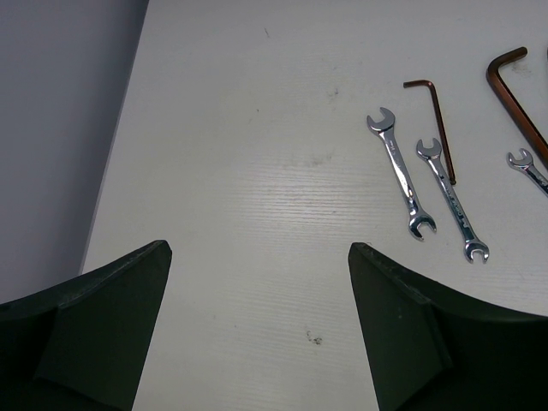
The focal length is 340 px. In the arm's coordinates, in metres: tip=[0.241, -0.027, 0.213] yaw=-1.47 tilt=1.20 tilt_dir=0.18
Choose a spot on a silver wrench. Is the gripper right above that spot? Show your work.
Silver wrench: pixel (524, 164)
Spot straight below the gripper: (304, 288)
Offset right in the image ≈ 0.219 m
Offset up in the image ≈ 0.114 m
Image right, in the arm's axes = (cos(yaw), sin(yaw)) = (cos(-1.47), sin(-1.47)) = (0.101, -0.995)
Image up, in the arm's axes = (-sin(yaw), cos(yaw)) = (0.995, 0.101)
Move = offset right × image right + offset up × image up = 0.219 × (0.101, -0.995) + 0.114 × (0.995, 0.101) = (0.136, -0.206) m
Goal = tip + move = (0.241, -0.027) + (0.136, -0.206) = (0.377, -0.233) m
Length of the move = √(0.136² + (-0.206)²) = 0.247 m
Lined up (within 0.02 m)? 0.247 ≥ 0.02, so no
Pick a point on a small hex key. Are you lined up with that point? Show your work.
Small hex key: pixel (426, 83)
Spot straight below the gripper: (304, 288)
Offset right in the image ≈ 0.142 m
Offset up in the image ≈ 0.219 m
Image right, in the arm's axes = (cos(yaw), sin(yaw)) = (cos(-1.47), sin(-1.47)) = (0.101, -0.995)
Image up, in the arm's axes = (-sin(yaw), cos(yaw)) = (0.995, 0.101)
Move = offset right × image right + offset up × image up = 0.142 × (0.101, -0.995) + 0.219 × (0.995, 0.101) = (0.232, -0.119) m
Goal = tip + move = (0.241, -0.027) + (0.232, -0.119) = (0.473, -0.146) m
Length of the move = √(0.232² + (-0.119)²) = 0.261 m
Lined up (within 0.02 m)? 0.261 ≥ 0.02, so no
